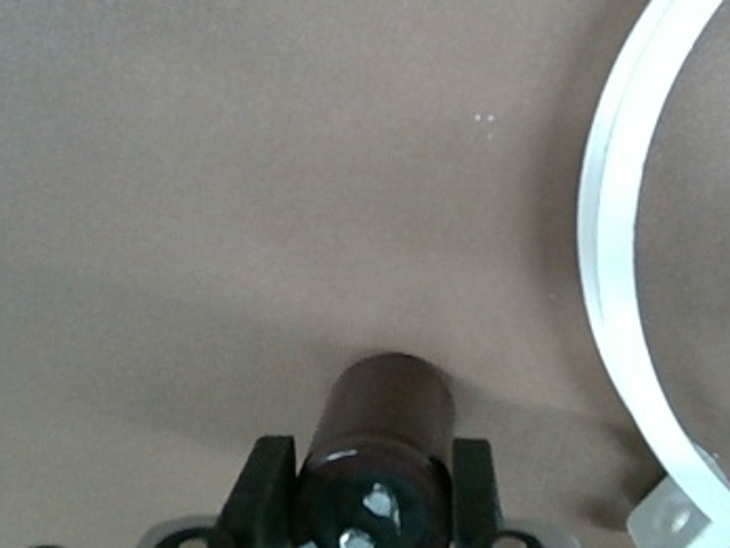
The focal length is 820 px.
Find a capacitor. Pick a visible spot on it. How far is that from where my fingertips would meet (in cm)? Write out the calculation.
Where the fingertips would meet: pixel (371, 516), depth: about 16.4 cm
Capacitor: pixel (376, 488), depth: about 14.2 cm
Ahead = object depth - fingertip depth = 14.2 - 16.4 = -2.2 cm
Right of the fingertips: about 0.2 cm
Down from the fingertips: about -1.4 cm
Distance = sqrt(ahead^2 + right^2 + down^2) = sqrt((-2.2)^2 + 0.2^2 + (-1.4)^2) = 2.6 cm
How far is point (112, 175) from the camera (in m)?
0.181
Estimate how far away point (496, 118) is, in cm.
17.5
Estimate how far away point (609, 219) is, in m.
0.153
